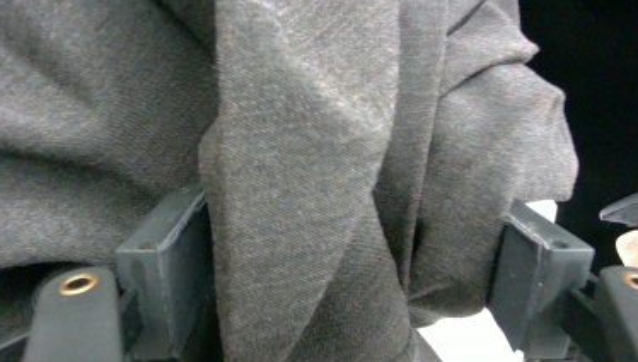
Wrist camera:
### please estimate depth for the spot at pixel column 519, row 311
Reply in plain English.
Its depth is about 7.8 centimeters.

### Distance of the spot at pixel column 521, row 132 relative to the spot at pixel column 140, row 323? Reply in plain English.
My estimate is 9.1 centimeters.

### How much is the distance from the spot at pixel column 365, row 268 to the spot at pixel column 519, row 311? Reply in plain English.
approx 3.3 centimeters

